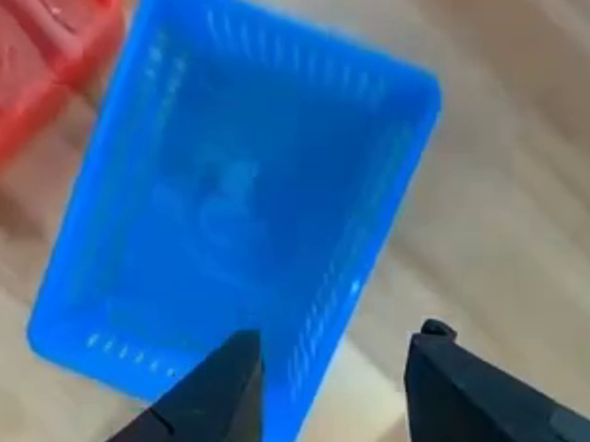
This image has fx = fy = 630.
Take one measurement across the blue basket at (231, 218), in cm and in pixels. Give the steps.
Actual size ≈ 11.6 cm
Edge pixels: (85, 154), (371, 272)
Apparent size = √((371 − 85)² + (272 − 154)²) = 309 px
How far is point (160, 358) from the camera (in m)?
0.271
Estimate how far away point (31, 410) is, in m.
0.312
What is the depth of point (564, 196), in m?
0.282
